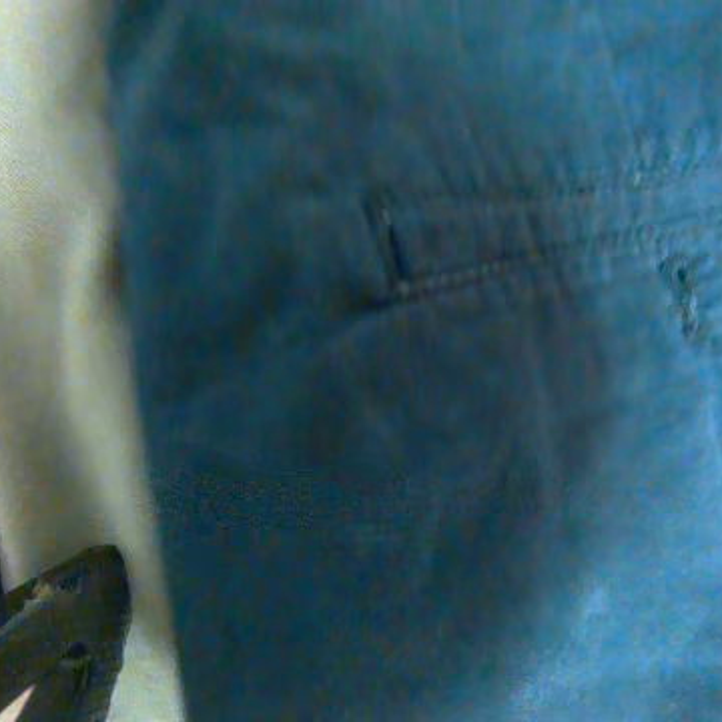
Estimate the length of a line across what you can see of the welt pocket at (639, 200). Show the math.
Physical size ~ 1.9 cm
Edge pixels: (636, 170), (647, 255)
Size in pixels = sqrt((647 - 636)**2 + (255 - 170)**2) = 86 px
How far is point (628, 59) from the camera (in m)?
0.140
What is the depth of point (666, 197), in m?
0.141
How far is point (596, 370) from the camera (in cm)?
13.1
